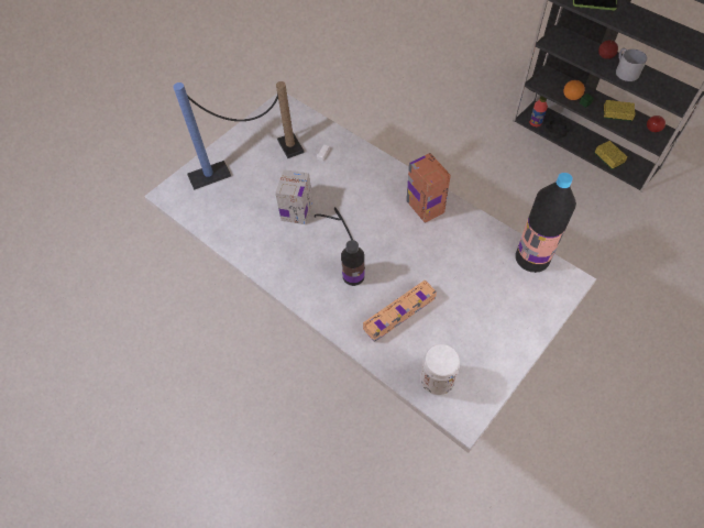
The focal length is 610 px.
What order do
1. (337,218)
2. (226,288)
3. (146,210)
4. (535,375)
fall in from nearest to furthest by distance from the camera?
(337,218) < (535,375) < (226,288) < (146,210)

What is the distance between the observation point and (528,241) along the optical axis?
144.4cm

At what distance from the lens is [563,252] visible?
237.3 cm

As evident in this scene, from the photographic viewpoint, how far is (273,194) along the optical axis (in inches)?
66.27

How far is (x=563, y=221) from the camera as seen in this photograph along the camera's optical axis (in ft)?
4.416

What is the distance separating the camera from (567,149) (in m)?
2.651

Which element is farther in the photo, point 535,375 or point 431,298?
point 535,375

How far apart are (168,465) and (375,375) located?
96.3cm

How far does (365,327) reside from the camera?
1422 mm

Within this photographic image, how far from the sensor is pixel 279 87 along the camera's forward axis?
1573mm

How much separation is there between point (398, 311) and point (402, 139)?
4.787ft

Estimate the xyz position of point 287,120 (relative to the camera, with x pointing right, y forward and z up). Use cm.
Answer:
(-17.7, 167.0, 39.6)

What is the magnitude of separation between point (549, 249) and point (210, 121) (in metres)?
1.887

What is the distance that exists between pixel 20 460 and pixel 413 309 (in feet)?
4.791

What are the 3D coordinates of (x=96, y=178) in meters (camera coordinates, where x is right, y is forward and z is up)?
(-1.117, 2.647, 0.372)

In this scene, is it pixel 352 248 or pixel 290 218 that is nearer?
pixel 352 248

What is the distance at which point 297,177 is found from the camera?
1.556 m
